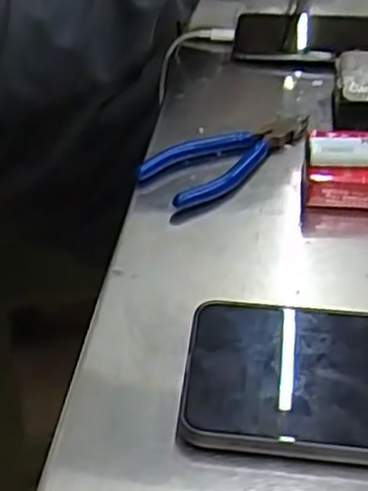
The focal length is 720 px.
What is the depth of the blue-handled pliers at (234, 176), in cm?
45.8
